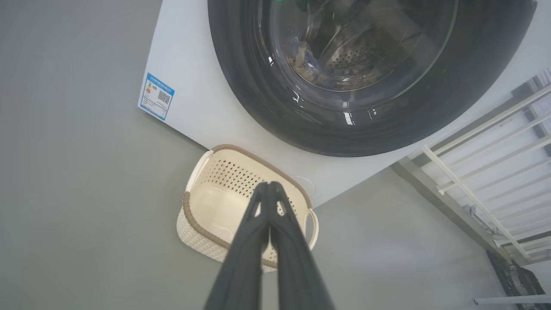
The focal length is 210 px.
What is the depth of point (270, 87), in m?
0.39
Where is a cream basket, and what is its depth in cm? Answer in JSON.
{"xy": [230, 170], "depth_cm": 50.1}
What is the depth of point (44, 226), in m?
0.30
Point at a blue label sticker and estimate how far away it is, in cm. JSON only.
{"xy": [157, 94], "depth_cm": 46.1}
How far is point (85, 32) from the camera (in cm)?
52.7
